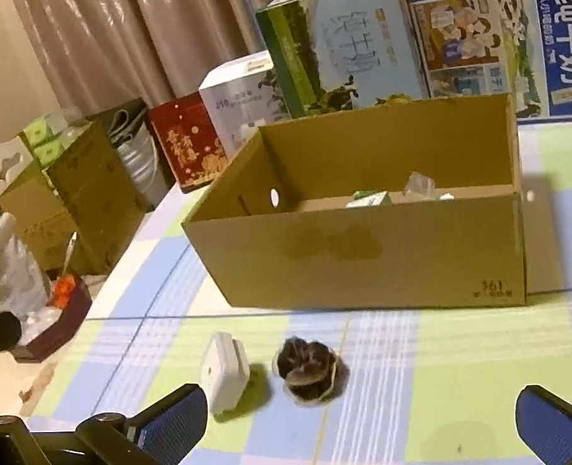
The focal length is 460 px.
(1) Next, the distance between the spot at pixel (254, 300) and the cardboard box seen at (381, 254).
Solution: 17.5 cm.
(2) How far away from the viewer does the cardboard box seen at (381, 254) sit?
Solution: 42.0 cm.
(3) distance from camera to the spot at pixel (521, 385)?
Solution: 33.9 cm.
